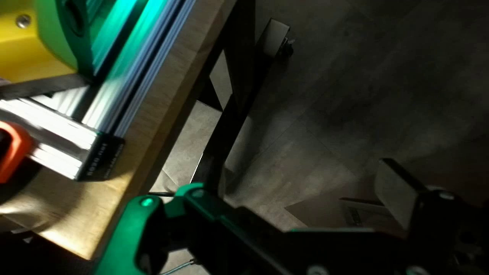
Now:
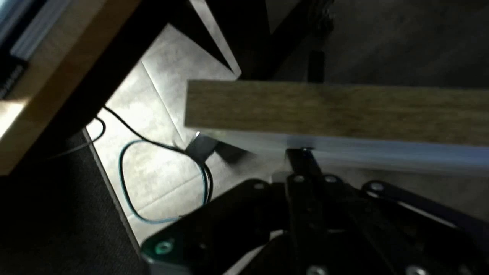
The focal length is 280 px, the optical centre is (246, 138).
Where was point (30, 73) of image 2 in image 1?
[127, 148]
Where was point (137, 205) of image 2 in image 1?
hidden
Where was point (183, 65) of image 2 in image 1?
hidden
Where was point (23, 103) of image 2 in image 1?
[127, 177]
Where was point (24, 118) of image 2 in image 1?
[128, 191]
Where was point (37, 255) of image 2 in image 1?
out of view
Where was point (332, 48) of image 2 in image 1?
[296, 69]
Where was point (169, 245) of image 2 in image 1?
on the gripper
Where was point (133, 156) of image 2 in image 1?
hidden
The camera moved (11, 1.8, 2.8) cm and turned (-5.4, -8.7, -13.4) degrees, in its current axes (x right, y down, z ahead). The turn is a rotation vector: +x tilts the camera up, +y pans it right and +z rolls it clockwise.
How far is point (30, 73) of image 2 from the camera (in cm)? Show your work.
Match in image 1: (127, 148)
Lens distortion: small
With the camera's turn undone = (127, 148) rotated by (5.4, 8.7, 13.4) degrees = (178, 100)
Disparity in x = 178 − 30 = 148 px
Pixels from centre = 178 − 246 = -68 px
Depth = (focal length × move right − pixels from centre × move ahead) ÷ disparity = (280 × 11 − (-68) × 2.8) ÷ 148 = (3080 − (-190.4)) ÷ 148 = 3270.4 ÷ 148 = 22.1 cm
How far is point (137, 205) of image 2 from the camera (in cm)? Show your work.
Match in image 1: hidden, so can't triangulate
Estimated depth ≈ 97.1 cm
